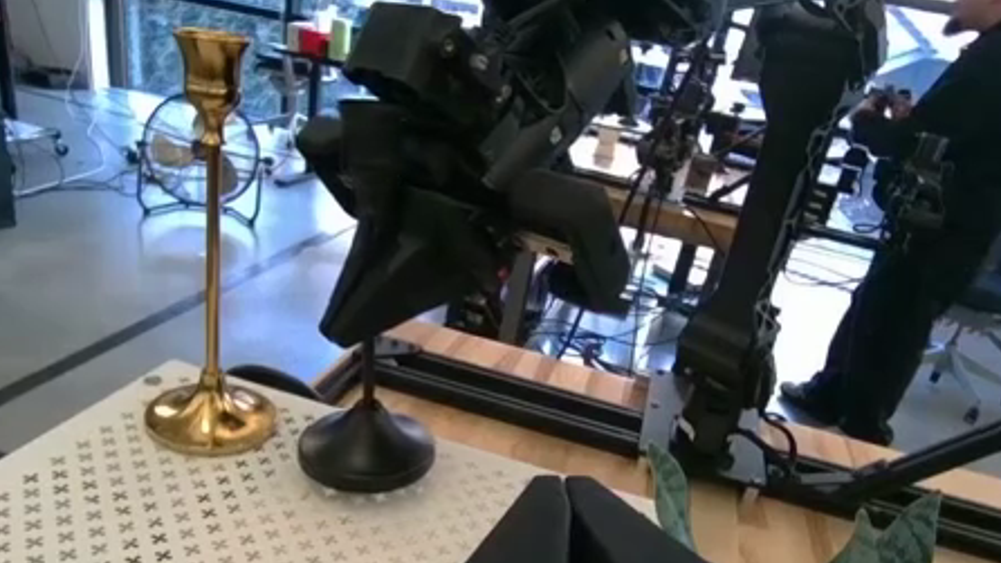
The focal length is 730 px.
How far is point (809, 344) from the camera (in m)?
3.32
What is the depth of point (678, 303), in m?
3.01
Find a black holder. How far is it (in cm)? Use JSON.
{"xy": [369, 447], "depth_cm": 37.1}
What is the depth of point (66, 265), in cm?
284.5
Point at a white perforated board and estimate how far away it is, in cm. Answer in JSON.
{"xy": [108, 546], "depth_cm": 30.6}
